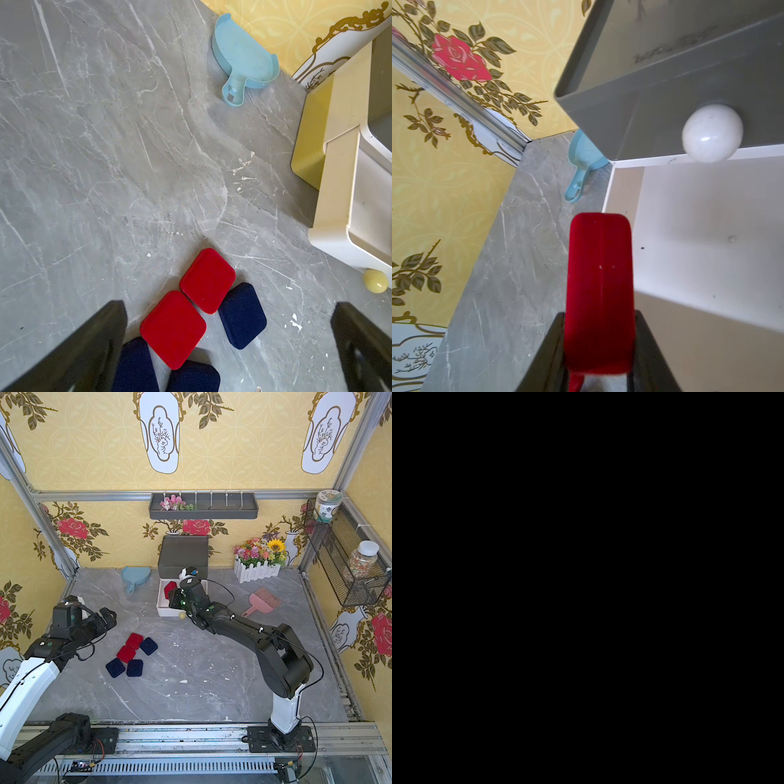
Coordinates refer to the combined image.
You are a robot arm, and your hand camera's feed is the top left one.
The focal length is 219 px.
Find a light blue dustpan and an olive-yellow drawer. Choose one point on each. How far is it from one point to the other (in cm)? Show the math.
Light blue dustpan: pixel (245, 57), depth ≈ 42.1 cm
Olive-yellow drawer: pixel (310, 142), depth ≈ 38.7 cm
Offset in the image plane ≈ 19.4 cm
Depth offset = 42.1 - 38.7 = 3.4 cm
Total distance = √(offset in the image plane² + depth offset²) = √(19.4² + 3.4²) = 19.7 cm
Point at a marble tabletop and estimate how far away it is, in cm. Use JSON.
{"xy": [45, 170], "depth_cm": 23.8}
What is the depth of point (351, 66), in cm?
38.9
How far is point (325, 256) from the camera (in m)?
0.397
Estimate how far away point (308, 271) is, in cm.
37.0
